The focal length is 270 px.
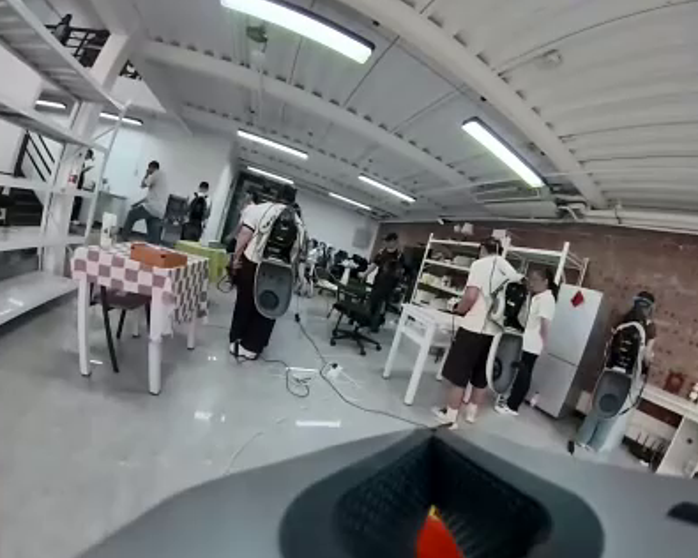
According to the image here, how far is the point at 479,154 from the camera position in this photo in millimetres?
3021

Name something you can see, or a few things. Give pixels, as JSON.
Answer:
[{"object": "container", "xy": [437, 542]}]

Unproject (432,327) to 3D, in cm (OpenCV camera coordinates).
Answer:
(63.3, 37.9, 197.1)

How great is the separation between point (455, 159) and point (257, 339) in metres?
3.382

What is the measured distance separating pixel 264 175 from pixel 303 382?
5184 millimetres

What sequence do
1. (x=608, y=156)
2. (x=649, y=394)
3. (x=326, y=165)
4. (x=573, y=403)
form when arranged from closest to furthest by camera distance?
(x=649, y=394) < (x=608, y=156) < (x=573, y=403) < (x=326, y=165)

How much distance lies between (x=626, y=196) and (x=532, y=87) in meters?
1.976

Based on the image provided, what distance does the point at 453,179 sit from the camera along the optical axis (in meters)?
3.799

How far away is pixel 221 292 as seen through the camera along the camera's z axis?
3.940 m

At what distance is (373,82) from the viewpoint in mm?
2454

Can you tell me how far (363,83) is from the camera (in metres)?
2.555

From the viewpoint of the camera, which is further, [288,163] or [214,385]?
[288,163]

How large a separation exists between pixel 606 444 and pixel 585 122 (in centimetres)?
306.9

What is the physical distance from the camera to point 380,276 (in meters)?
3.028

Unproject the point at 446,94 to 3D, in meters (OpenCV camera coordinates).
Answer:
(0.831, -1.828, 2.214)

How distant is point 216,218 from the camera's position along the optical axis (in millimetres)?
5575

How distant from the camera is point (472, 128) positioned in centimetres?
199.0

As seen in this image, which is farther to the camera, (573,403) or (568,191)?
(568,191)
